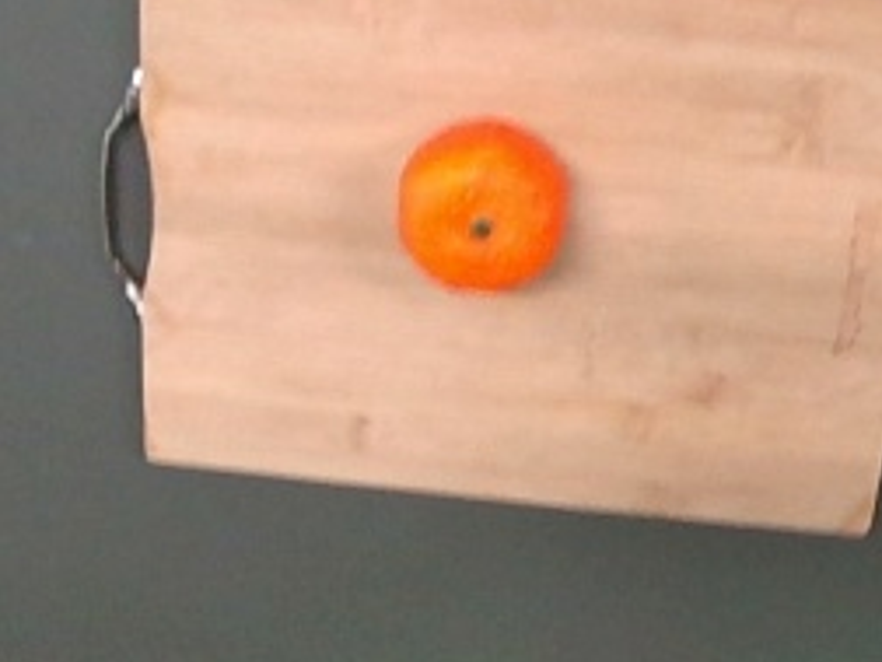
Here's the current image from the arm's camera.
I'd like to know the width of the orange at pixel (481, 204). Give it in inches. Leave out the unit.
2.6
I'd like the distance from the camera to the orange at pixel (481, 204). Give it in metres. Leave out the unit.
0.511
